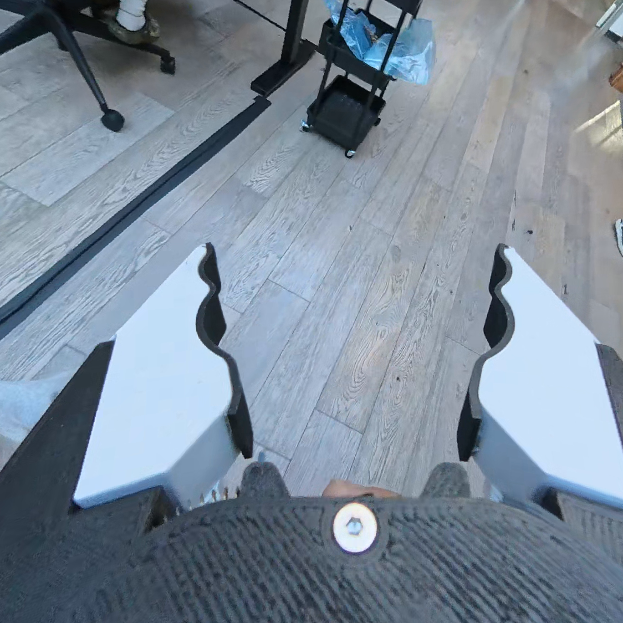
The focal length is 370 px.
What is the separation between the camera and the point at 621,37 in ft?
11.573

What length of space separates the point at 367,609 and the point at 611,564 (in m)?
0.033

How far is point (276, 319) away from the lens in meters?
1.213

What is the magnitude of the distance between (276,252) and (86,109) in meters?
0.862

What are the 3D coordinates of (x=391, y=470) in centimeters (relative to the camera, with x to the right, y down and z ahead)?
(24.9, 45.6, 111.0)

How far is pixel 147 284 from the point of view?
1164mm

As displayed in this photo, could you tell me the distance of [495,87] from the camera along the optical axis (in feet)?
7.337

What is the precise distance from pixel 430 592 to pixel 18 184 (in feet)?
4.961

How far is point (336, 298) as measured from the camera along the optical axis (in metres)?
1.294

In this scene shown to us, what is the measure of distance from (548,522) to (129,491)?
6.3cm

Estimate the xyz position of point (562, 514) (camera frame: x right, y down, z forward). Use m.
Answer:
(0.038, 0.030, 0.054)

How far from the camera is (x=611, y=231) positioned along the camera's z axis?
6.194 ft

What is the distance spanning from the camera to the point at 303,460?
1.072 metres

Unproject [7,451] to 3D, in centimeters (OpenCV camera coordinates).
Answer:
(-25.3, 11.4, 36.4)

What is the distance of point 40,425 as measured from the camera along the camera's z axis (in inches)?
2.99

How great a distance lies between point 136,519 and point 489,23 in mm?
3925

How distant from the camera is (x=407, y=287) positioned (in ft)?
4.549
